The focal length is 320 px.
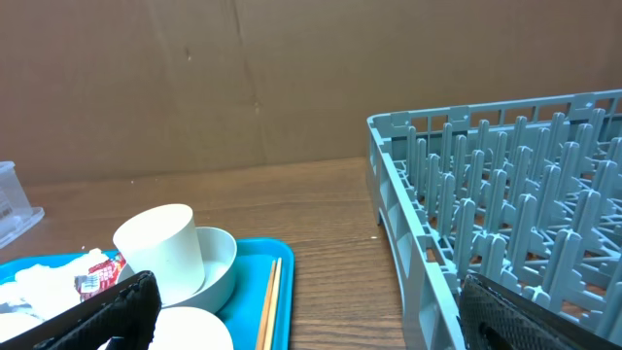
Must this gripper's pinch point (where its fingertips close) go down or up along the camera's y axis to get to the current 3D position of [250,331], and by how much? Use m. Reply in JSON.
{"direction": "down", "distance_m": 0.112}

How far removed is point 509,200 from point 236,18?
49.0 centimetres

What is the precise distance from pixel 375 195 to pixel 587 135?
29.1 cm

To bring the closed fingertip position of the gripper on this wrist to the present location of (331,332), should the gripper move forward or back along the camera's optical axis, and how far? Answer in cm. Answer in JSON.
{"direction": "forward", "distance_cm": 18.9}

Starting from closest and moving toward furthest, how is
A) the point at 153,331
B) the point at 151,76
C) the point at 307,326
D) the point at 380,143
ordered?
the point at 153,331 < the point at 307,326 < the point at 380,143 < the point at 151,76

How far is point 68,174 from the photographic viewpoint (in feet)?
2.240

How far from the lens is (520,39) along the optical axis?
0.518 m

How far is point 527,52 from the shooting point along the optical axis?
0.525m

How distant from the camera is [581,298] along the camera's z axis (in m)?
0.271

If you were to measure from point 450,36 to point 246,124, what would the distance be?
1.277ft

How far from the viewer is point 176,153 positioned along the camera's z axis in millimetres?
642

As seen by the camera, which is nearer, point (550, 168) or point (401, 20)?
point (550, 168)

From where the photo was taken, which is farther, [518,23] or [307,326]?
[518,23]

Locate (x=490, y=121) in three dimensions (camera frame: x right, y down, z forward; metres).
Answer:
(0.306, -0.089, 0.527)

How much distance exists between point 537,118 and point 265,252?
0.474 meters

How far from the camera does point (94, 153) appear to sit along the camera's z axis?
2.150 ft

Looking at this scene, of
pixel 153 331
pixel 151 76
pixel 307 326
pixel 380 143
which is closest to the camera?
pixel 153 331

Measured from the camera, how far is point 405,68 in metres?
0.546

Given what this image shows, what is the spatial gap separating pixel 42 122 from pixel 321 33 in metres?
0.586

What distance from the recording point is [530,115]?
0.518m

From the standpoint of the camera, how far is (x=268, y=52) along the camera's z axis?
54.5 centimetres

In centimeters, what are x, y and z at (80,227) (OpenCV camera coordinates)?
(-37.7, 8.8, 51.7)

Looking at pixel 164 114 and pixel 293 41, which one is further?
pixel 164 114

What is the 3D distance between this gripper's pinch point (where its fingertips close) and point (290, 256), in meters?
0.273

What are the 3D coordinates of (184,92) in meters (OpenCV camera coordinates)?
(-0.231, -0.150, 0.584)

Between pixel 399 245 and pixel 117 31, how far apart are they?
57.9 centimetres

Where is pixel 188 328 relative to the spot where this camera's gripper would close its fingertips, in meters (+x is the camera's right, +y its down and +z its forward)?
(-0.100, 0.094, 0.167)
